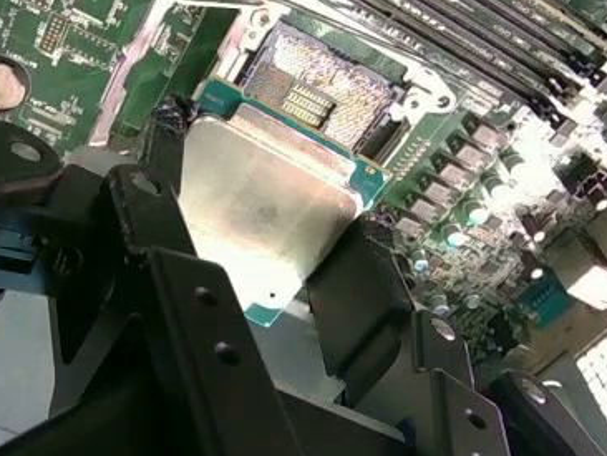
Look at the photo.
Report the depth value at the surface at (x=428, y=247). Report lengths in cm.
31.8 centimeters
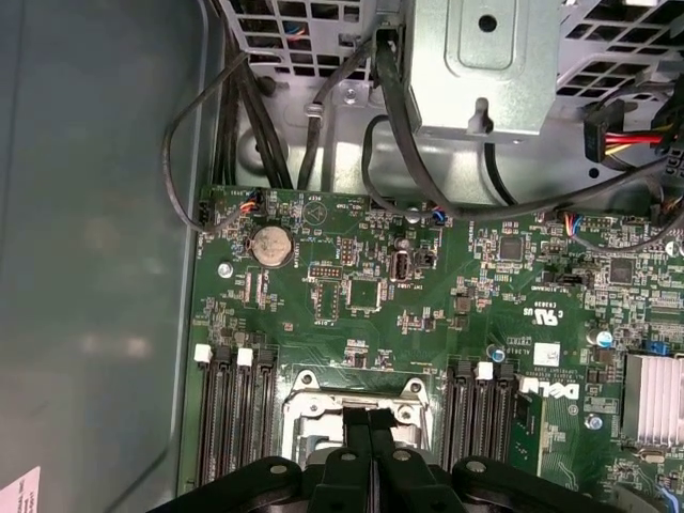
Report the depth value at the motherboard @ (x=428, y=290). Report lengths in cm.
21.7 centimeters
